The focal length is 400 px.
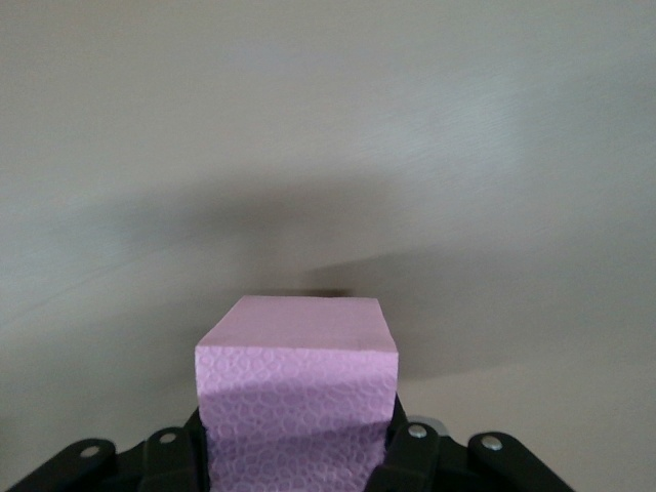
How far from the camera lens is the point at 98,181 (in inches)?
8.00

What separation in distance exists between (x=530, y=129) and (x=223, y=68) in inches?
5.89

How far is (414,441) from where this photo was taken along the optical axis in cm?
10.9

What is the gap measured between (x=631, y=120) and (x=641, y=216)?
0.152 ft

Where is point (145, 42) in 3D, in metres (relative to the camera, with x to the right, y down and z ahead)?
(-0.090, -0.099, 0.190)

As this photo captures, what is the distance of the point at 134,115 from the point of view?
0.644 feet

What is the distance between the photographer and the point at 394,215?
0.198 meters

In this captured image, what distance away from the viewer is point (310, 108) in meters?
0.191

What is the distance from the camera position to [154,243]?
0.680ft

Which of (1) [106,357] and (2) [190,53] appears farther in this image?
(1) [106,357]

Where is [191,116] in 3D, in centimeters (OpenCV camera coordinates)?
(-6.9, -6.5, 19.5)

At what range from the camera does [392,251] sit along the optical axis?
201mm

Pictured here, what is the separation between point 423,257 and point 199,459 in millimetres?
134

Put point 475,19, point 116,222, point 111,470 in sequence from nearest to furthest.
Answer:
point 111,470 → point 475,19 → point 116,222

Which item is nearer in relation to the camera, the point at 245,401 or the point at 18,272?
the point at 245,401

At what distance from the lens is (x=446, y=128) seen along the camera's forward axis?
18.9cm

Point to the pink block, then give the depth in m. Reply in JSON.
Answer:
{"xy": [297, 384], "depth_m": 0.119}

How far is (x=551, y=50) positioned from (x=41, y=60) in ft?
0.805
